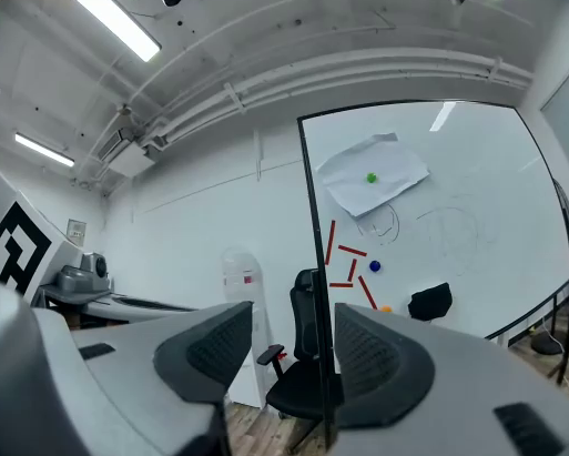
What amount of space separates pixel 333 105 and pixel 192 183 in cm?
201.2

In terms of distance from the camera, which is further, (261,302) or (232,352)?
(261,302)

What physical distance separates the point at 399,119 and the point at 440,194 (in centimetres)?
31.3

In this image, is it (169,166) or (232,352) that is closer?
(232,352)

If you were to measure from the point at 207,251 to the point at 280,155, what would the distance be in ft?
4.186

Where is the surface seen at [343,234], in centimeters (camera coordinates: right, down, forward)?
(16.7, 2.0, 45.9)

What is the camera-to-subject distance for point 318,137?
54.5cm

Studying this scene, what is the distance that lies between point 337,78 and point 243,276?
6.627 ft

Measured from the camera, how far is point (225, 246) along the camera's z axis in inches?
64.69

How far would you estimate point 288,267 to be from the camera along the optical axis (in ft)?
4.617

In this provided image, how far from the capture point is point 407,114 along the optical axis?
45.8cm

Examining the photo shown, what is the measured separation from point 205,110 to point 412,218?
2.203 metres

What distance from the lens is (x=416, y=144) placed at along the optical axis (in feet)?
1.422

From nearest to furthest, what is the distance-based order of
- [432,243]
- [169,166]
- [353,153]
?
[432,243]
[353,153]
[169,166]

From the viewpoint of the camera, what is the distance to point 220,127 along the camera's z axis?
2.104m

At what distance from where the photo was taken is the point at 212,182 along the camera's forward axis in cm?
190.4

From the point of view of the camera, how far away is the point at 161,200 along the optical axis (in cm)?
221.0

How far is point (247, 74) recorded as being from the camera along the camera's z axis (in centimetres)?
144.3

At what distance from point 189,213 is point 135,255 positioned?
1.401 m

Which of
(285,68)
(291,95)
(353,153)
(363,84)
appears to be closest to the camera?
(353,153)

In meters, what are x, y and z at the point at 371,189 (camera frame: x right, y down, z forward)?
(0.258, -0.115, 0.456)

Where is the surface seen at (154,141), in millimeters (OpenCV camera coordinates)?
(-1820, -1186, 1832)

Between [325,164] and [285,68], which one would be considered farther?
[285,68]
